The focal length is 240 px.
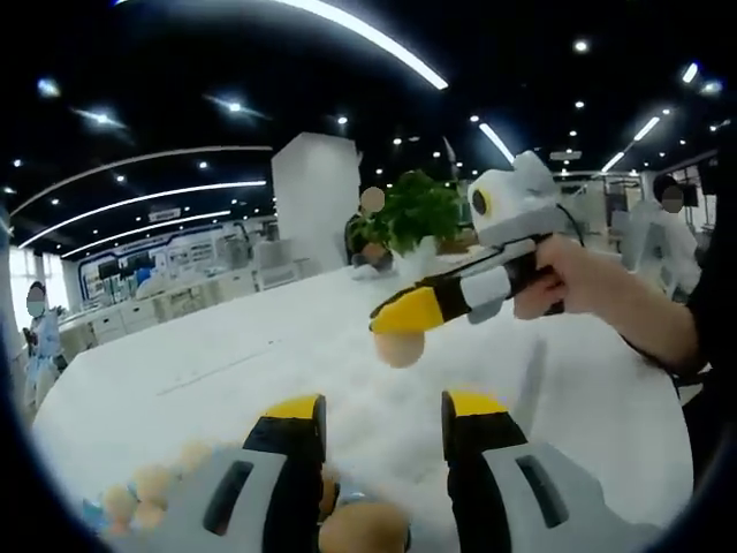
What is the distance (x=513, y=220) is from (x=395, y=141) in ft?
14.830

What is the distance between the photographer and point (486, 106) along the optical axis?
2.836 meters

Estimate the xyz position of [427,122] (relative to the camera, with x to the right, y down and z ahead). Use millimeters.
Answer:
(835, -2653, 3417)

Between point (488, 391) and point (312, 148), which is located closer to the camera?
point (488, 391)

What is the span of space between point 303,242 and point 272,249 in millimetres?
795

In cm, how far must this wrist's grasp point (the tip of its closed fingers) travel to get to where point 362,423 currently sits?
6.6

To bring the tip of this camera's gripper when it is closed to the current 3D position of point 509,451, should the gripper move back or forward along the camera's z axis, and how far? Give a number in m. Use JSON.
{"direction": "back", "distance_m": 0.068}

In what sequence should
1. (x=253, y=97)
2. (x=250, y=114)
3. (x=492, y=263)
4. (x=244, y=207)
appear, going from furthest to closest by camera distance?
(x=244, y=207) → (x=250, y=114) → (x=253, y=97) → (x=492, y=263)

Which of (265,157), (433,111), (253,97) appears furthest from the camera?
(265,157)

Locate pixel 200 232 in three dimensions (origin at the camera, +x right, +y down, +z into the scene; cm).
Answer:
(-393.5, -109.2, 432.2)

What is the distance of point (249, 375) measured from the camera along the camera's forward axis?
0.300m

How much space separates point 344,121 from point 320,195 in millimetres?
1212

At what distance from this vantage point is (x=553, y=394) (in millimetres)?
171

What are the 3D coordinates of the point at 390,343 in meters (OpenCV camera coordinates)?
(0.009, 0.043, 0.166)

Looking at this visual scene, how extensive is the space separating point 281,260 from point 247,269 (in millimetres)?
444

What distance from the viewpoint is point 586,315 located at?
0.296 metres

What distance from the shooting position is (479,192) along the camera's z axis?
0.616ft

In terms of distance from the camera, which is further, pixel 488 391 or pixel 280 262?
pixel 280 262

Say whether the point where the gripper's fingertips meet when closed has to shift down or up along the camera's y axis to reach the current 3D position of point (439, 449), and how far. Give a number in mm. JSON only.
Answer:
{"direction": "down", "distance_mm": 57}

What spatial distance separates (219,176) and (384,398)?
501.4 cm

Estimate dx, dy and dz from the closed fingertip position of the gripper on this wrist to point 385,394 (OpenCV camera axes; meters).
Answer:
(0.009, 0.047, 0.070)

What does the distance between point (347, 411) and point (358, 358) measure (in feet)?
0.295

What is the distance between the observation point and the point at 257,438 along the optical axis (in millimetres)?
62

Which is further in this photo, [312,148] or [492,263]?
[312,148]

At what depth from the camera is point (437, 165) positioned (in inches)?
178.85

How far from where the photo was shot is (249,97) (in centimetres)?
207.9

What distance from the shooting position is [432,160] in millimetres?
4515
